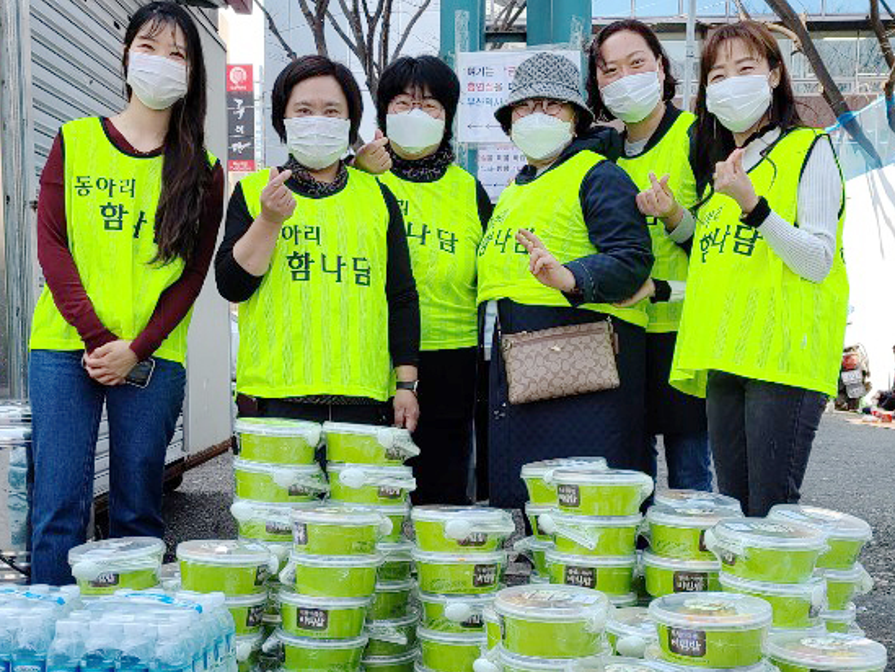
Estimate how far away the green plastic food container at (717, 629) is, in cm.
272.7
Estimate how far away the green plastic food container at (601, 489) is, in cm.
326.8
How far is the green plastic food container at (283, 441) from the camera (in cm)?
364.5
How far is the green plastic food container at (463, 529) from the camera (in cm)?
343.2
